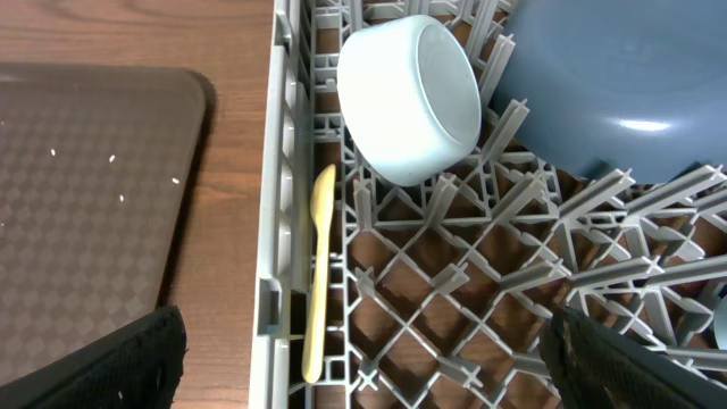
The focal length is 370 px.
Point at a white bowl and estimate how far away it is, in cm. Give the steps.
Location: (407, 84)
Endpoints: (385, 24), (434, 173)
Span in pixels = sqrt((434 - 385)^2 + (173 - 24)^2) = 157 px
Physical span ≈ 9.8 cm
Distance from the camera = focal length * physical span / span in pixels = 370 * 9.8 / 157 = 23.1 cm
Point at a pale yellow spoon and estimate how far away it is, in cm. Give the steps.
Location: (324, 188)
Endpoints: (309, 382), (324, 169)
Span in pixels = sqrt((324 - 309)^2 + (382 - 169)^2) = 214 px
Physical span ≈ 15.2 cm
Distance from the camera = focal length * physical span / span in pixels = 370 * 15.2 / 214 = 26.3 cm
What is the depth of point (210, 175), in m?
0.33
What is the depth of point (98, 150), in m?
0.34
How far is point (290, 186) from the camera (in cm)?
25.0
